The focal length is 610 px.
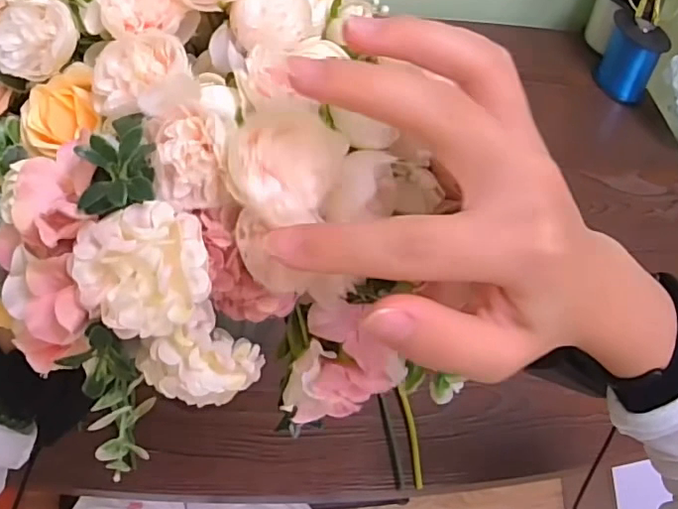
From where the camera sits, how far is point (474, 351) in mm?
186

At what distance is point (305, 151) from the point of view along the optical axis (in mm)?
192

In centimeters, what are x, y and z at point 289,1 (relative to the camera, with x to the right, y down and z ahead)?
(-1.6, -10.0, 22.8)

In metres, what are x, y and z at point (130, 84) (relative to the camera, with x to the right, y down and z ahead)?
(-0.071, -0.060, 0.198)

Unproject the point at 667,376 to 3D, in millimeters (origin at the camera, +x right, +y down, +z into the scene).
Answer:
(151, 54, 240)

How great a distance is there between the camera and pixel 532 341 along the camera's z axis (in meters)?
0.20

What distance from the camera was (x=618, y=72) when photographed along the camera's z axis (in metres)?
0.73

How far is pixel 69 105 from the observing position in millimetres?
213

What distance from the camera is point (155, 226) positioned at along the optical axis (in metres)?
0.18

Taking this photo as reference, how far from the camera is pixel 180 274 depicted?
0.589ft

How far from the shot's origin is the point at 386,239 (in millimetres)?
175

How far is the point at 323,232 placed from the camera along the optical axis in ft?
0.59
